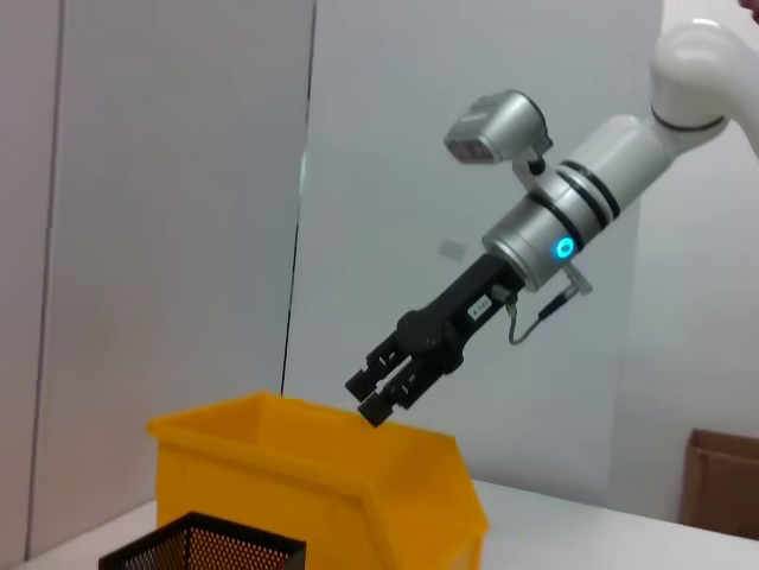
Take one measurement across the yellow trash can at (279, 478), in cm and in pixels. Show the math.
Actual size ≈ 24.4 cm
Endpoints: (159, 449), (487, 529)
Apparent size = √((487 − 159)² + (529 − 449)²) = 338 px
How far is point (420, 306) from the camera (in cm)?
86.9
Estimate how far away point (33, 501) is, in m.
0.547
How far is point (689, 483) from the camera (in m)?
2.572
